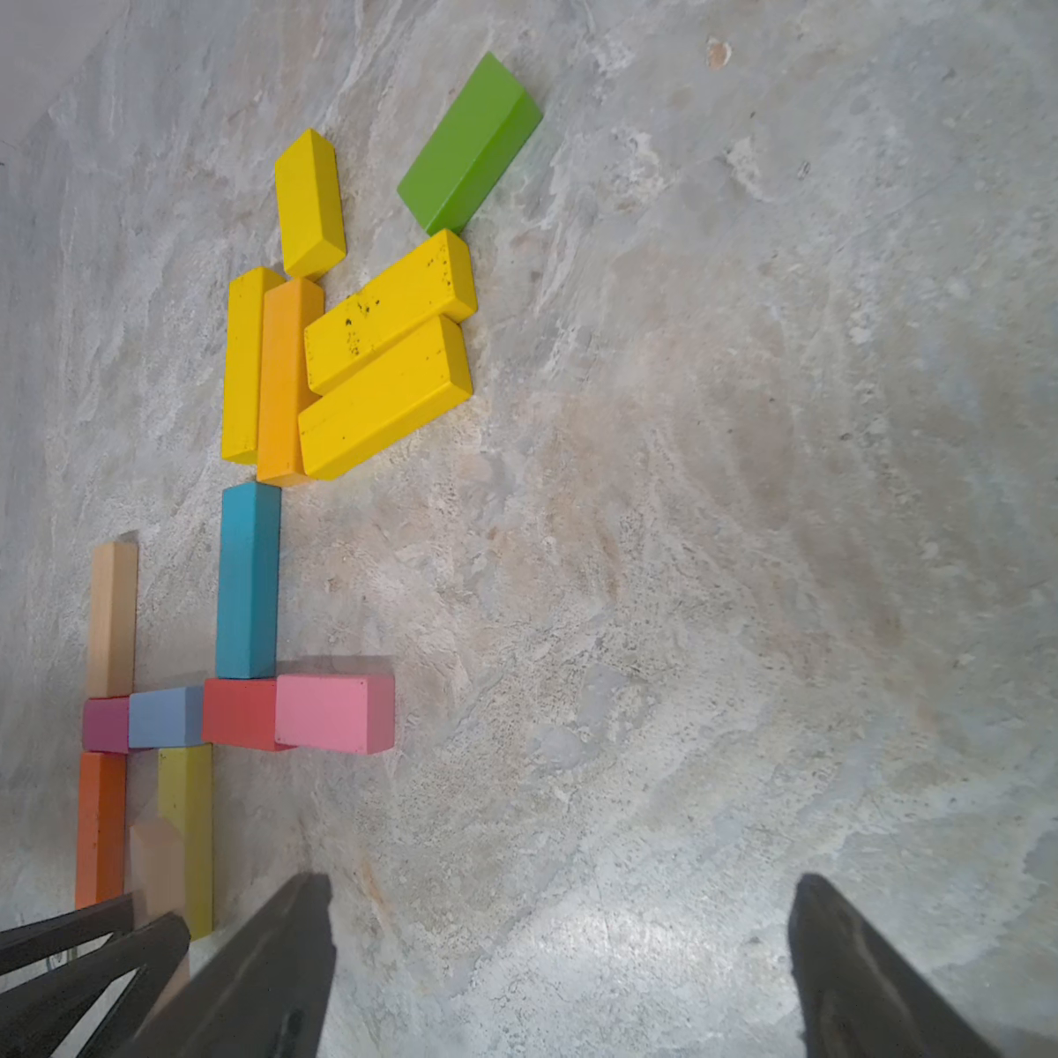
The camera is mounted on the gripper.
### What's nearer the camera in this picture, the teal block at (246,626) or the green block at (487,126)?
the green block

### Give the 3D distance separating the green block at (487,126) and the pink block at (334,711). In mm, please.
225 mm

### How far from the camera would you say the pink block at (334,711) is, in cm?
24.8 cm

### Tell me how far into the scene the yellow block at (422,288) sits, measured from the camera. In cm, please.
24.2 cm

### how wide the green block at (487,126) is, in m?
0.033 m

